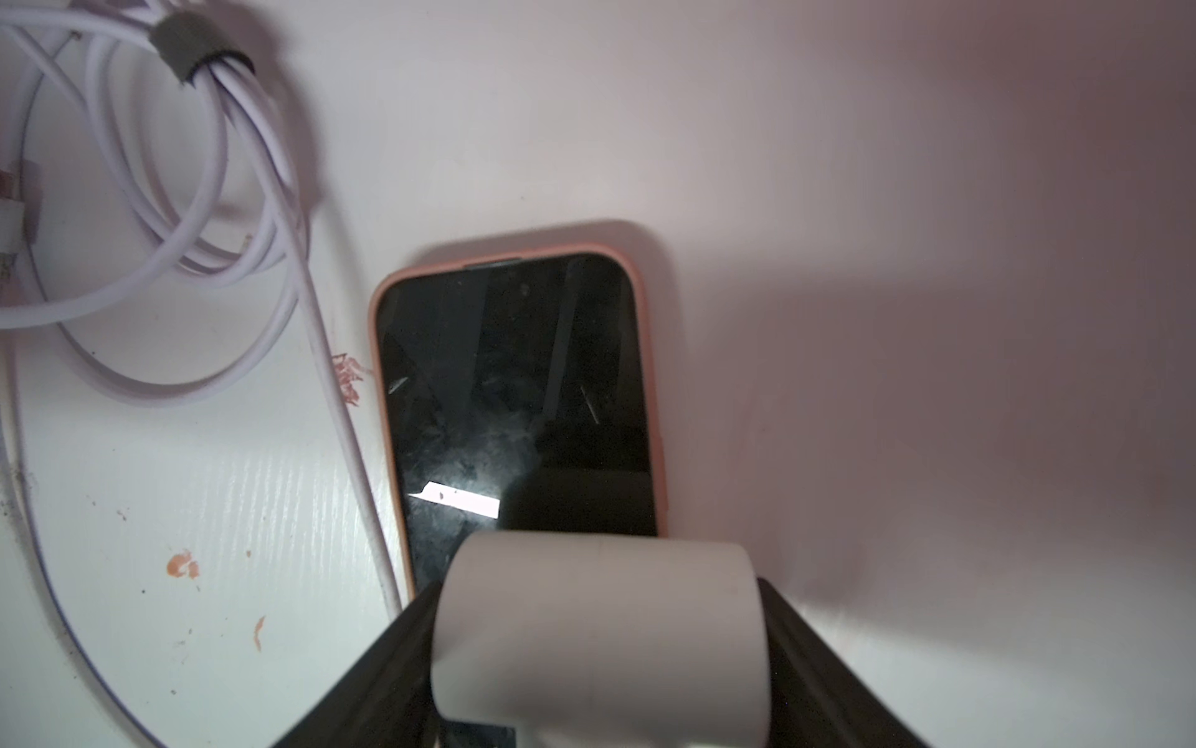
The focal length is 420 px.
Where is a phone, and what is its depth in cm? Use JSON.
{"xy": [517, 388], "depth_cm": 11.1}
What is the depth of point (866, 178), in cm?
10.2
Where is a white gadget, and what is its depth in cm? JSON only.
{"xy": [601, 621], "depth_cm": 7.4}
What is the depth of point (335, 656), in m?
0.14
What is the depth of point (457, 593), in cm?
7.9
